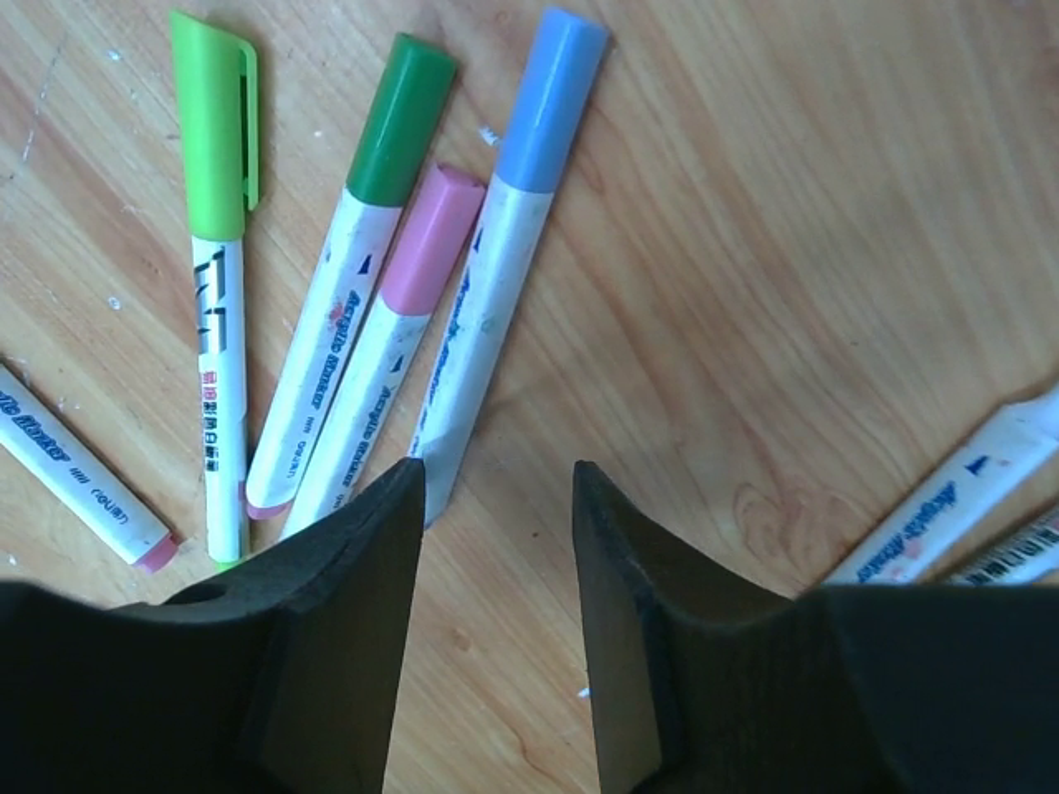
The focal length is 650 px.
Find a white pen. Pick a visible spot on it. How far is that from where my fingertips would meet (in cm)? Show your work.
Where the fingertips would meet: pixel (496, 477), depth ≈ 14.9 cm
White pen: pixel (442, 214), depth ≈ 13.0 cm
Ahead = object depth - fingertip depth = 13.0 - 14.9 = -1.9 cm
Right of the fingertips ≈ -1.0 cm
Down from the fingertips ≈ -5.6 cm
Total distance = √(ahead² + right² + down²) = √((-1.9)² + (-1.0)² + (-5.6)²) = 6.0 cm
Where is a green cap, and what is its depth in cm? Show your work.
Pixel: (421, 70)
Edge pixels: (373, 203), (429, 44)
Size in the image = √((429 - 373)² + (203 - 44)²) = 169 px
Real size ≈ 3.1 cm
Distance from the camera = focal length × real size / size in the image = 650 × 3.1 / 169 = 11.9 cm
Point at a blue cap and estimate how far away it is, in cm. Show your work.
Pixel: (568, 45)
Edge pixels: (518, 92), (580, 113)
Size in the image = √((580 - 518)² + (113 - 92)²) = 65 px
Real size ≈ 1.2 cm
Distance from the camera = focal length × real size / size in the image = 650 × 1.2 / 65 = 12.0 cm
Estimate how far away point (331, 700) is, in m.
0.08
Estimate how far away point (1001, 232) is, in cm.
12.4
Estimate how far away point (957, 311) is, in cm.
13.2
